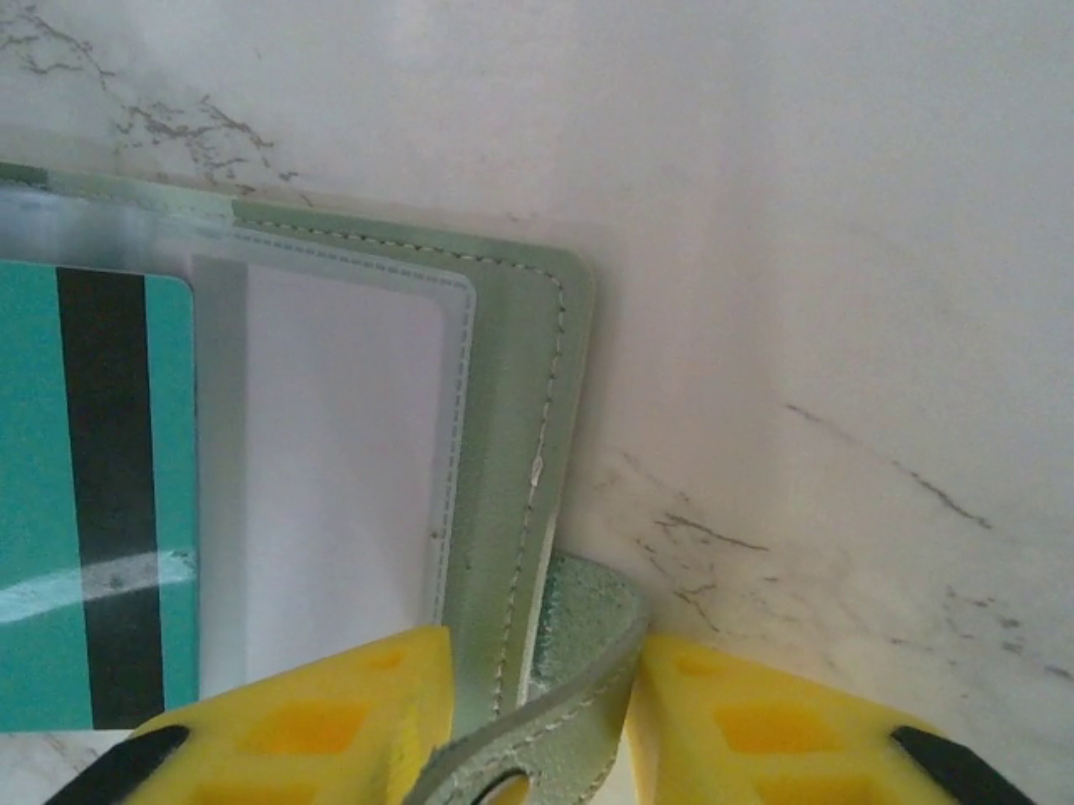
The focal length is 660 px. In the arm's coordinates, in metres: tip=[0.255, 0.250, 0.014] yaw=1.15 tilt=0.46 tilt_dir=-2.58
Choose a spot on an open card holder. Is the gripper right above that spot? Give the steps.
Open card holder: at (504, 418)
Spot straight below the gripper: (540, 662)
Gap right in the image ≈ -0.006 m
Gap up in the image ≈ 0.035 m
Image right, in the arm's axes = (cos(yaw), sin(yaw)) = (cos(1.15), sin(1.15)) = (0.408, 0.913)
Image up, in the arm's axes = (-sin(yaw), cos(yaw)) = (-0.913, 0.408)
Move = gap right × image right + gap up × image up = -0.006 × (0.408, 0.913) + 0.035 × (-0.913, 0.408) = (-0.034, 0.009) m
Goal = tip + move = (0.255, 0.250) + (-0.034, 0.009) = (0.221, 0.259) m
Length of the move = √((-0.034)² + 0.009²) = 0.035 m
Lined up (within 0.02 m)? 0.035 ≥ 0.02, so no
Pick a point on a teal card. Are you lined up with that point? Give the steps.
Teal card: at (101, 503)
Spot straight below the gripper: (540, 662)
Gap right in the image ≈ -0.079 m
Gap up in the image ≈ 0.015 m
Image right, in the arm's axes = (cos(yaw), sin(yaw)) = (cos(1.15), sin(1.15)) = (0.408, 0.913)
Image up, in the arm's axes = (-sin(yaw), cos(yaw)) = (-0.913, 0.408)
Move = gap right × image right + gap up × image up = -0.079 × (0.408, 0.913) + 0.015 × (-0.913, 0.408) = (-0.046, -0.066) m
Goal = tip + move = (0.255, 0.250) + (-0.046, -0.066) = (0.209, 0.184) m
Length of the move = √((-0.046)² + (-0.066)²) = 0.080 m
Lined up (within 0.02 m)? 0.080 ≥ 0.02, so no
